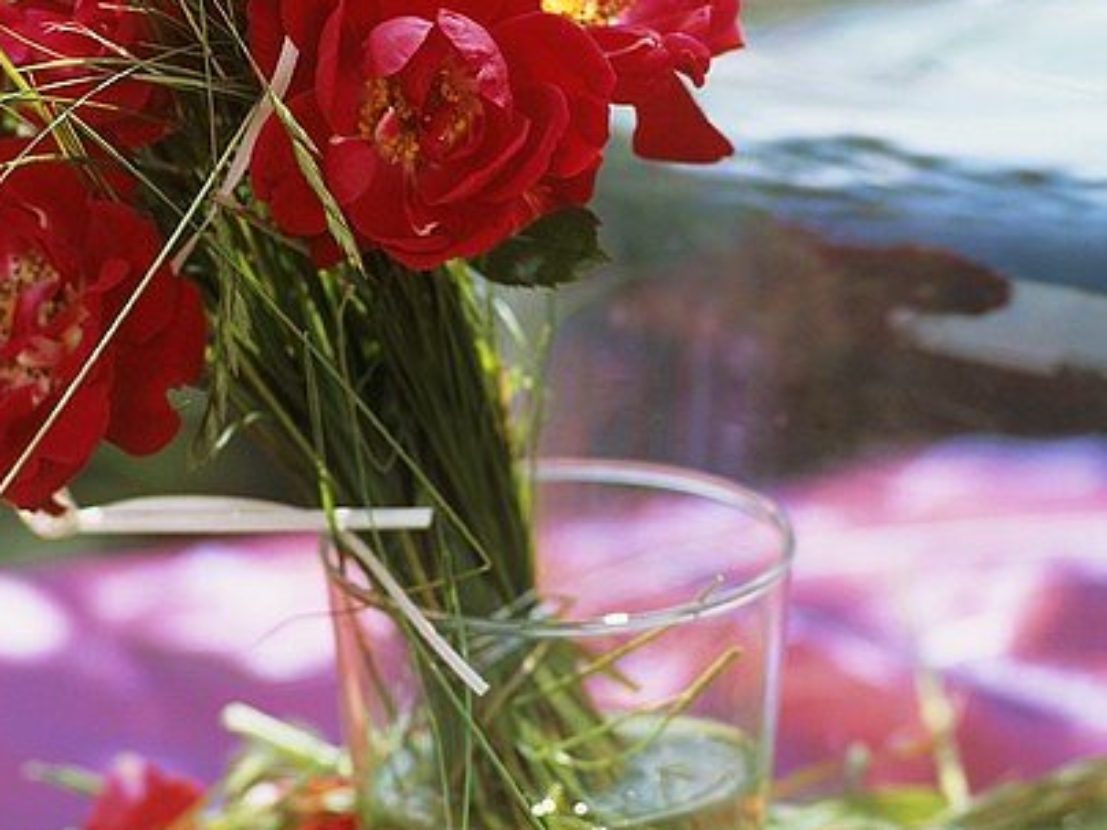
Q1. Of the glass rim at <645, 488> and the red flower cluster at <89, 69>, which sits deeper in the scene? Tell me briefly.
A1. The glass rim.

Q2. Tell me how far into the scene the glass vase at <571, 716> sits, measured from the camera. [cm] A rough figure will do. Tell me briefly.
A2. About 75 cm from the camera.

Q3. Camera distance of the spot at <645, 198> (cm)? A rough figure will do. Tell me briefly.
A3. Around 90 cm.

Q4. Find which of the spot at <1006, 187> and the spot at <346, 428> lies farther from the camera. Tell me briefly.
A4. The spot at <1006, 187> lies farther out.

